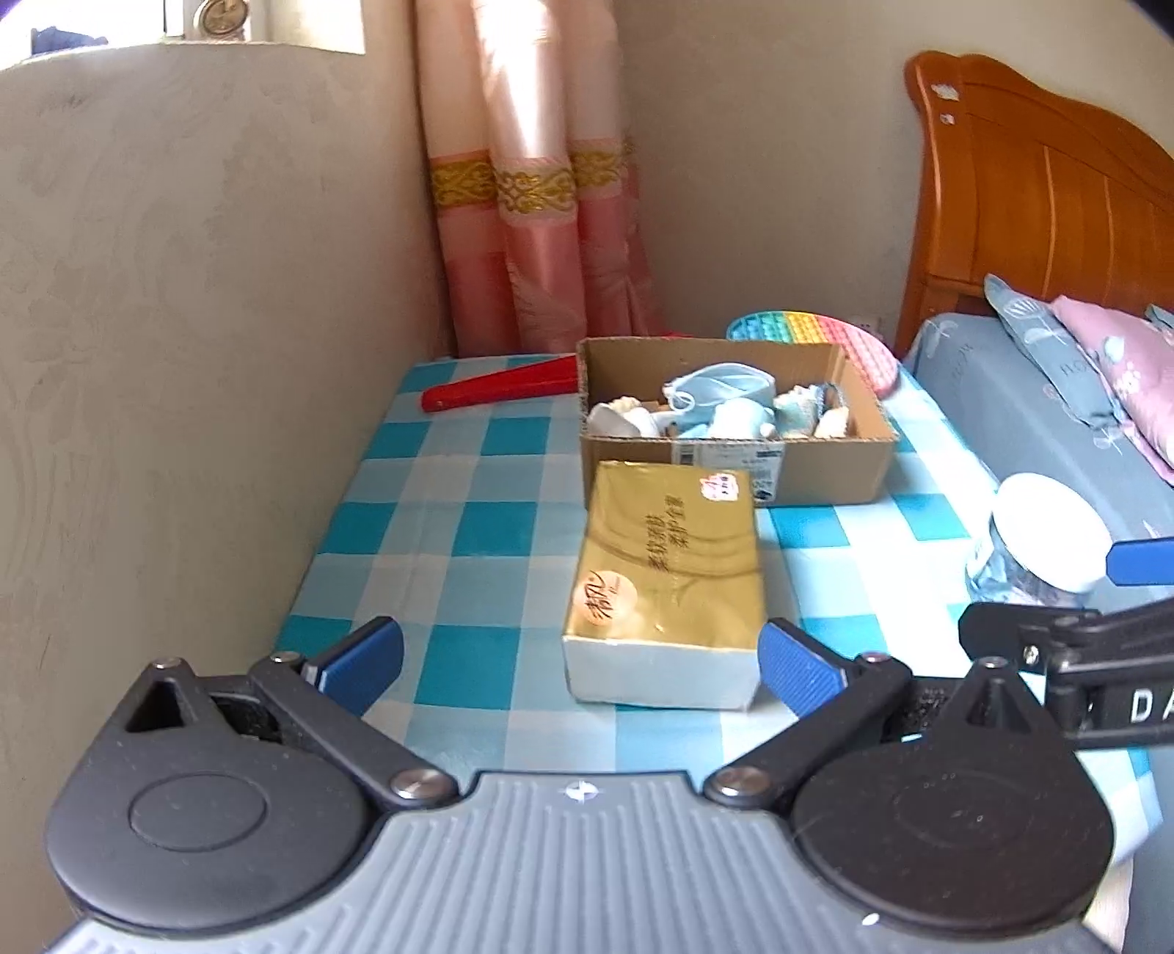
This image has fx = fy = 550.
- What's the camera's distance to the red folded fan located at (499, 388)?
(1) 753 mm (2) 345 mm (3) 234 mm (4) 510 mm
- 4
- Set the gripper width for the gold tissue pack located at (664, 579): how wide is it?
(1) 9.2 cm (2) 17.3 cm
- 1
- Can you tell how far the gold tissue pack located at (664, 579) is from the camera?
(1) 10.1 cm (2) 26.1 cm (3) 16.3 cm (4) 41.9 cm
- 2
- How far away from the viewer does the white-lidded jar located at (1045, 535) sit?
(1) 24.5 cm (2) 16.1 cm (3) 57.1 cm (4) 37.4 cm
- 1
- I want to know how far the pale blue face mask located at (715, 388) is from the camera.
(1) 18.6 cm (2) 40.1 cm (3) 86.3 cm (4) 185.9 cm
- 2
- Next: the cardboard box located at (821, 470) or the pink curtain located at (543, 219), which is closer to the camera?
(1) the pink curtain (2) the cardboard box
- 2
